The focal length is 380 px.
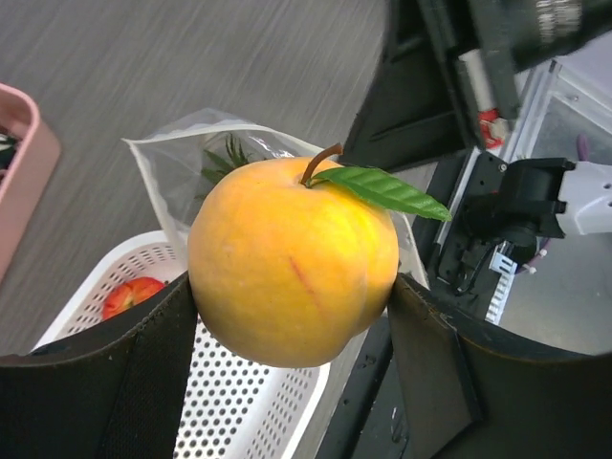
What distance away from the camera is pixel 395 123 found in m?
0.208

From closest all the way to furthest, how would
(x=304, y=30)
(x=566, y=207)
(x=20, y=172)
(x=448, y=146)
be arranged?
(x=448, y=146), (x=20, y=172), (x=566, y=207), (x=304, y=30)

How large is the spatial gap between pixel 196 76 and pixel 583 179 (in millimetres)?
442

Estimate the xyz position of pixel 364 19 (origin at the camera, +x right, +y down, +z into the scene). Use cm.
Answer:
(8.2, -29.9, 52.6)

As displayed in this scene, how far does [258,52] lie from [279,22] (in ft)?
0.177

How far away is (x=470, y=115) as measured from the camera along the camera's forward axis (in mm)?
182

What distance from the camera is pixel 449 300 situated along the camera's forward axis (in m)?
0.497

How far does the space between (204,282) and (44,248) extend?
1.206 ft

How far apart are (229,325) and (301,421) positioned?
0.275 metres

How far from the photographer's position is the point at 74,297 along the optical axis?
0.318 meters

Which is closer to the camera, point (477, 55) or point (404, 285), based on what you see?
point (404, 285)

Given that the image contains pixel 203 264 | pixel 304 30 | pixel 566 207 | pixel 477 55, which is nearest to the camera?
pixel 203 264

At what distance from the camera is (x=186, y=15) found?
46.5cm

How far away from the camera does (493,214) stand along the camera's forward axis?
1.383ft

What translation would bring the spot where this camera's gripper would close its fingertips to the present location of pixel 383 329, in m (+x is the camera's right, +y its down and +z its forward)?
(0.102, 0.107, 0.332)

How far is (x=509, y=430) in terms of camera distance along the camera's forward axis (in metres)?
0.066

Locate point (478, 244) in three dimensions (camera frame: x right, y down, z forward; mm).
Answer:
(233, 17, 508)

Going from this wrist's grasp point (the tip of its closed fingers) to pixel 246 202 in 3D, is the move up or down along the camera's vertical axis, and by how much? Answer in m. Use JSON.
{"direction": "up", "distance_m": 0.027}

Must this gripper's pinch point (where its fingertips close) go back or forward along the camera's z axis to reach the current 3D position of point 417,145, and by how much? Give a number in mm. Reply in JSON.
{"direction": "forward", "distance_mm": 64}

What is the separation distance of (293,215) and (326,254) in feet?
0.051

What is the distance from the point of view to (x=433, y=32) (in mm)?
168

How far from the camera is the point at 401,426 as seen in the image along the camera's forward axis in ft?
1.512

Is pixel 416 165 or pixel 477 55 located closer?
pixel 477 55

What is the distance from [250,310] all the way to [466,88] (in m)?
0.143

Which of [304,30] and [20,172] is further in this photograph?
[304,30]

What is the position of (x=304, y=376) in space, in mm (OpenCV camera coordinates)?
(-2, 150, 388)

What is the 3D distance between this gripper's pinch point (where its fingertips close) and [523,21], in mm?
149
